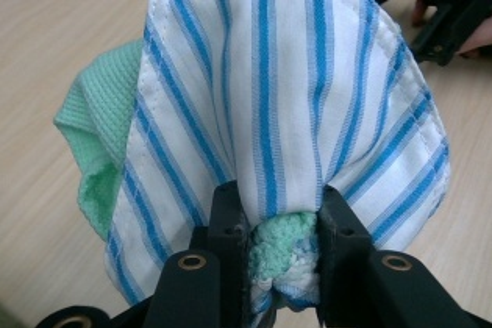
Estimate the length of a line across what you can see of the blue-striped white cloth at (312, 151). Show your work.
Real size ≈ 10.4 cm
Endpoints: (127, 151), (447, 151)
Size in pixels = 447 - 127 = 320 px
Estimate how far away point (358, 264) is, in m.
0.077
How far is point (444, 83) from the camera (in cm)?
34.9
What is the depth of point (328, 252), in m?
0.079
